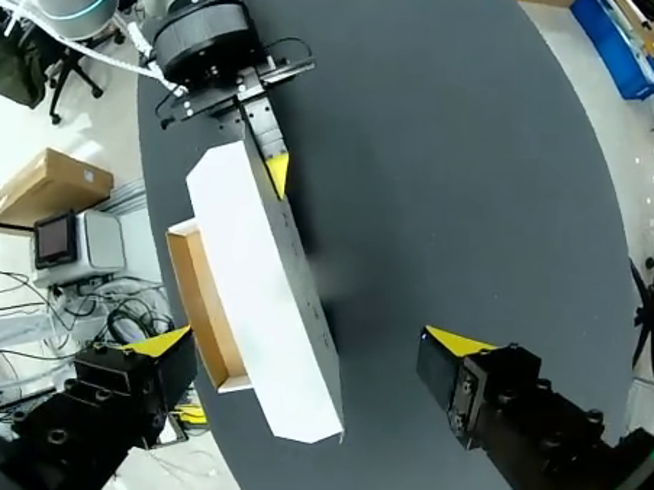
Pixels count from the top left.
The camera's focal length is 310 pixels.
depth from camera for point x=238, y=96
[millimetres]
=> Maybe 206 millimetres.
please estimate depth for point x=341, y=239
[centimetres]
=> About 34.7 centimetres from the camera.
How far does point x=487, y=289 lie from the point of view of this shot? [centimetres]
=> It's 33.5 centimetres away.
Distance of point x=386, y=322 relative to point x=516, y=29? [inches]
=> They're about 20.8 inches apart.
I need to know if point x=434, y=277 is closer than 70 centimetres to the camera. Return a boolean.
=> True
